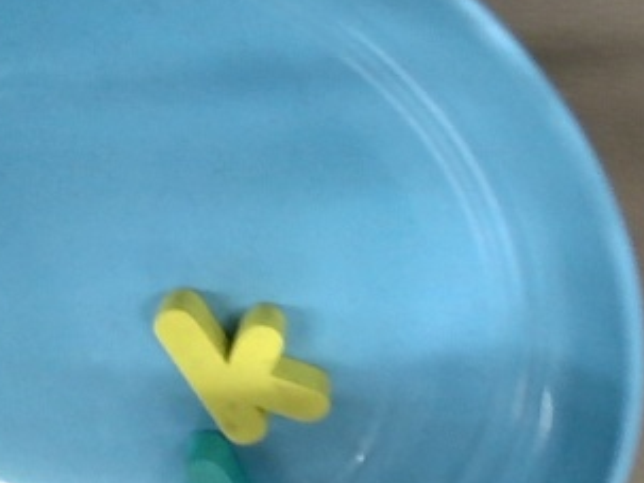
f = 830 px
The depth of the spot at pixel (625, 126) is 14.1 cm.
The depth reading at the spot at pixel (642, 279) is 15.6 cm.
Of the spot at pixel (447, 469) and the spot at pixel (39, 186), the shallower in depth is the spot at pixel (39, 186).
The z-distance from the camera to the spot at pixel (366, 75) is 13.0 cm.
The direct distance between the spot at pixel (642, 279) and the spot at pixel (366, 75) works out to 6.8 cm.
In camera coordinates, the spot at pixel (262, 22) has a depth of 12.7 cm.
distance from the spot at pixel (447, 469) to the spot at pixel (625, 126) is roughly 7.6 cm
